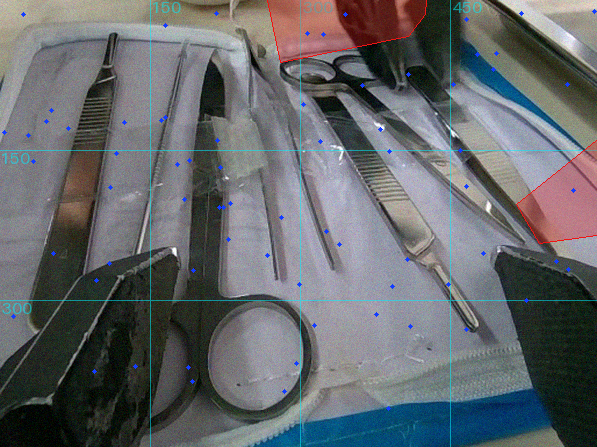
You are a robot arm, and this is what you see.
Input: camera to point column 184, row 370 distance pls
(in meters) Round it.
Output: 0.09 meters.
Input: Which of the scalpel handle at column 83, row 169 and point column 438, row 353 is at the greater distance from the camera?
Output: The scalpel handle at column 83, row 169.
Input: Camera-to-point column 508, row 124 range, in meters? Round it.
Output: 0.16 meters.
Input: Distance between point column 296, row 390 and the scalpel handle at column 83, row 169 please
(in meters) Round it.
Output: 0.09 meters.
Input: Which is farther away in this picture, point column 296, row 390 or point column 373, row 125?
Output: Point column 373, row 125.
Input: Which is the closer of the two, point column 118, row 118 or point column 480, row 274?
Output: Point column 480, row 274.
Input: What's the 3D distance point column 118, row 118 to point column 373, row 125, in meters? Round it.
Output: 0.08 meters.
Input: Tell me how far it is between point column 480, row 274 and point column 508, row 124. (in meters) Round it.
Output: 0.07 meters.
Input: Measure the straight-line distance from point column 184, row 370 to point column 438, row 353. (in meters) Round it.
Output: 0.05 meters.
